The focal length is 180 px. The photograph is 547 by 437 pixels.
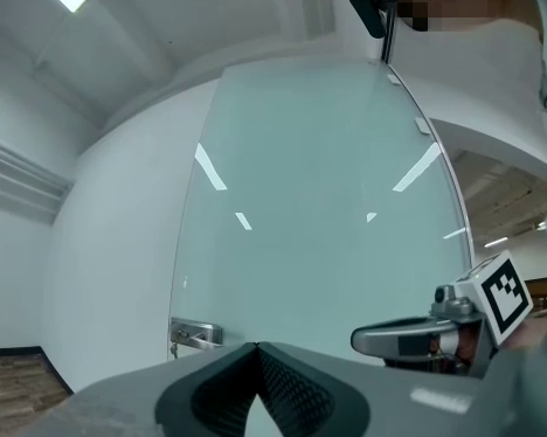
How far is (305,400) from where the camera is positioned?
0.166 ft

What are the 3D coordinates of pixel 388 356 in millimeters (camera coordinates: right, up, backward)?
(113, -122, -121)

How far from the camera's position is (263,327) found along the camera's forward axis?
15.25 inches

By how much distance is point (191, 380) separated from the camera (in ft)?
0.153

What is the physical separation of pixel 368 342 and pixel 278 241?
1.129 feet

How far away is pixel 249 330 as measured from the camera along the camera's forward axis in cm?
38.8

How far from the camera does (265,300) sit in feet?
1.355

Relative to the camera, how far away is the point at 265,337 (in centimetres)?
37.7

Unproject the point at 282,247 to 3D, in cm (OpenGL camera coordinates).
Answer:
(2.4, -7.5, -46.2)

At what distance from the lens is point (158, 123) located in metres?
0.942

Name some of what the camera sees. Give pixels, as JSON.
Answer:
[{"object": "door", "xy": [316, 219]}]

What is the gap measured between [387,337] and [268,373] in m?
0.125

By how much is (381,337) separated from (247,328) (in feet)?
1.162

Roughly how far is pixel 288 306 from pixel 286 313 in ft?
0.059

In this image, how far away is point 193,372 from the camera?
5.2 centimetres
